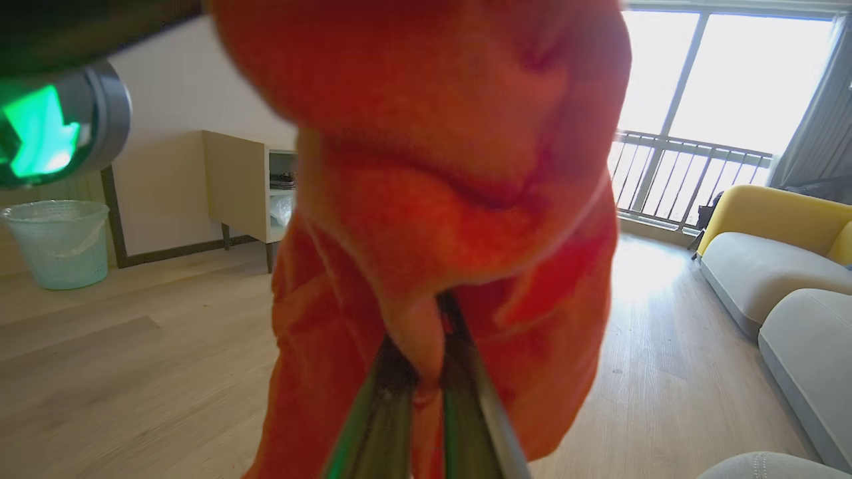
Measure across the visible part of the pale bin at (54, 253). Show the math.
Physical size ≈ 28.4 cm
Opposite edges: (54, 200), (54, 289)
Apparent size = 289 - 200 = 89 px
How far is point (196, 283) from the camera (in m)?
1.187
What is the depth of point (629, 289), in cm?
172.1
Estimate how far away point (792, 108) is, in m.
2.389
